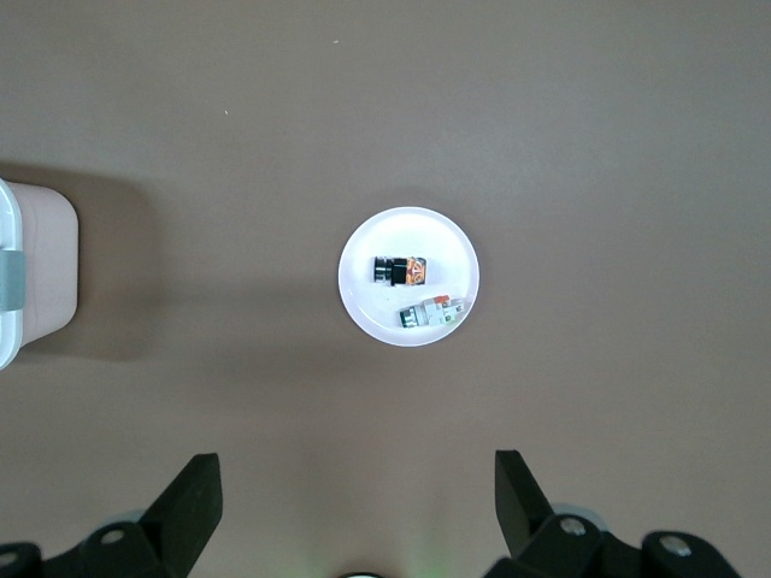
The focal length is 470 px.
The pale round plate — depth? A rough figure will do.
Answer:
62 cm.
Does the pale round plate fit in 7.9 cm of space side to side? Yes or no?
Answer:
No.
